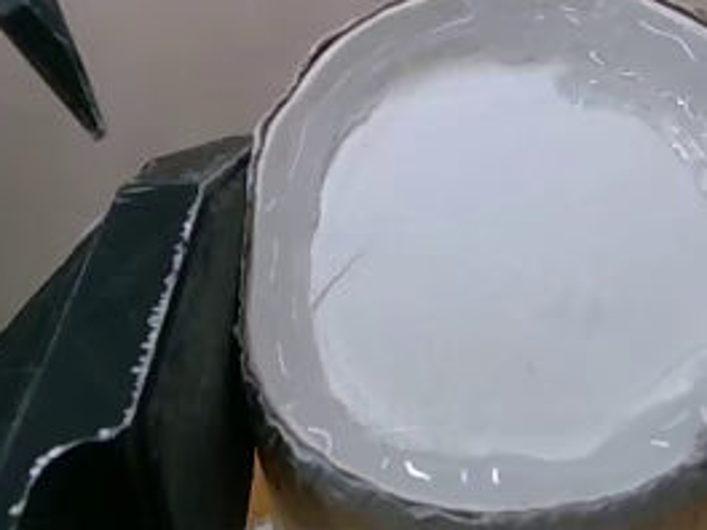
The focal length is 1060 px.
Distance of the point at column 277, row 477 from the lens, in inches?

3.3 in

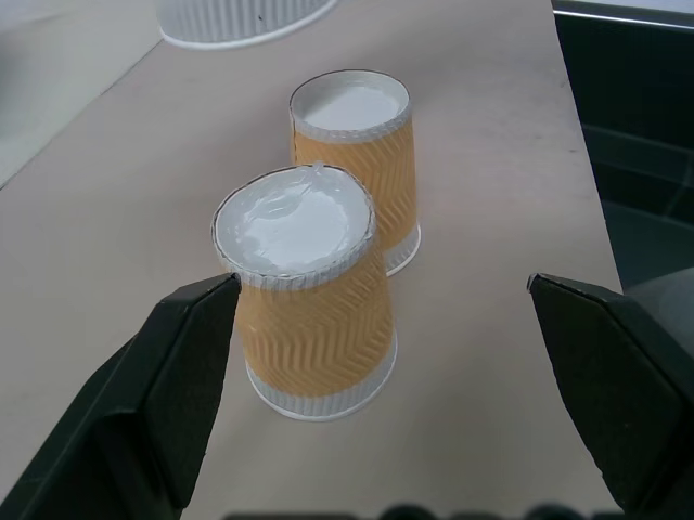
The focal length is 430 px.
Distance of the point at column 474, row 442 from the lens, in inches?

6.4 in

